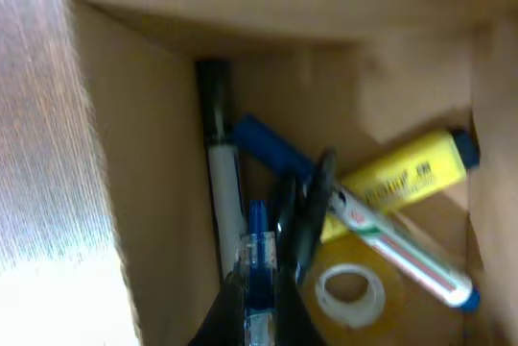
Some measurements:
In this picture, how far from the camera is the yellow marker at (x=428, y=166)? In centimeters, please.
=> About 14.1 centimeters.
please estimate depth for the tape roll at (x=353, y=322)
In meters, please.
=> About 0.179 meters.
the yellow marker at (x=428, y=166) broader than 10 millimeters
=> Yes.
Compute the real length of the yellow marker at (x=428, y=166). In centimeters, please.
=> About 5.7 centimeters.
